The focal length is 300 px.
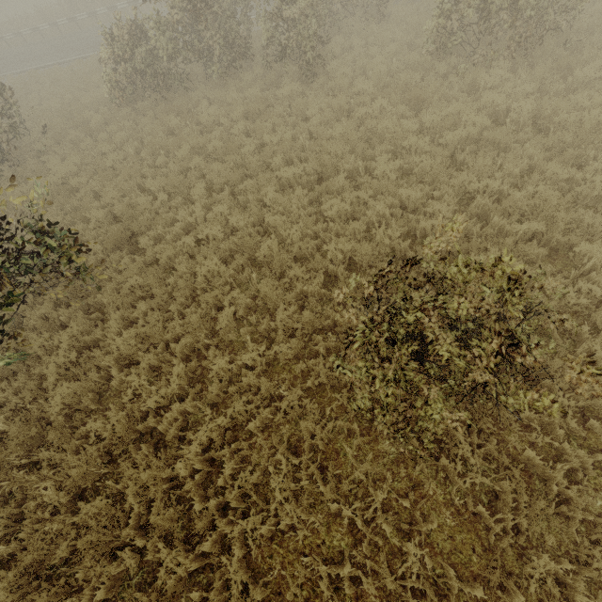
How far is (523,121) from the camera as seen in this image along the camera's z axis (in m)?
7.43

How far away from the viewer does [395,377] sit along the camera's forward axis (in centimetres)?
225

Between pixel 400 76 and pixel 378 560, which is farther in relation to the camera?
pixel 400 76

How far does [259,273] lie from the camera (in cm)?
678

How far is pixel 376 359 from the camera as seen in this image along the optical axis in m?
2.28

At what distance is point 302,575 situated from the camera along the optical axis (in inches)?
147

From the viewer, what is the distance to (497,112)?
7.95 metres

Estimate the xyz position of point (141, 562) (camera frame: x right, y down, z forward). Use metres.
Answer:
(-2.25, 3.70, 4.25)

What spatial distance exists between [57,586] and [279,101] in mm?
12861

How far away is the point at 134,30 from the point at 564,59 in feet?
47.9

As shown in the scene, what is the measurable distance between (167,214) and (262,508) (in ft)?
23.7

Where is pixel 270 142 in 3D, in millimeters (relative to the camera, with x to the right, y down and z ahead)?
(-915, -4743, 9008)

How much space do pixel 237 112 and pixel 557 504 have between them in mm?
12048

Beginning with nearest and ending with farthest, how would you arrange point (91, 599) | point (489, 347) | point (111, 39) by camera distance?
1. point (489, 347)
2. point (91, 599)
3. point (111, 39)

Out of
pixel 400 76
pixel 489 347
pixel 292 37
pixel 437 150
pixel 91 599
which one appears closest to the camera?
pixel 489 347

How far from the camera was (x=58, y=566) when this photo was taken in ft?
14.5

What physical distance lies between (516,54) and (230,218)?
10090mm

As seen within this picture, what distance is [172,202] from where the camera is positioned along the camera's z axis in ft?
28.5

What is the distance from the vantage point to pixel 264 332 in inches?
226

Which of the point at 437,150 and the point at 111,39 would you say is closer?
the point at 437,150

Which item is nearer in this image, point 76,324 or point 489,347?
point 489,347

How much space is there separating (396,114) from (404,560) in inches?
397

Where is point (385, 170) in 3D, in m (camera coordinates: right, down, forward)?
(1.96, -3.03, 7.01)
